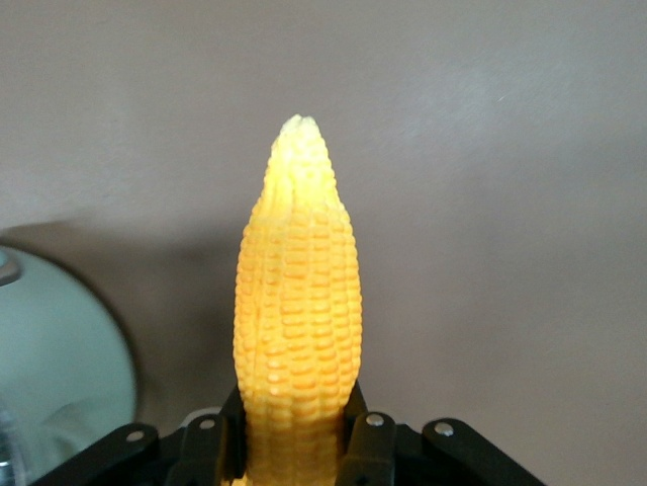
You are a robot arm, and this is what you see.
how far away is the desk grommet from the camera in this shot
I can't answer that: there isn't a desk grommet in the photo.
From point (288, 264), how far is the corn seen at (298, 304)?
1.3 centimetres
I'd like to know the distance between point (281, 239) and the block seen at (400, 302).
I don't see the block anywhere in the frame.
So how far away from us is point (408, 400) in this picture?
35.0 centimetres
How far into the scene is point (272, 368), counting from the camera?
12.0 centimetres
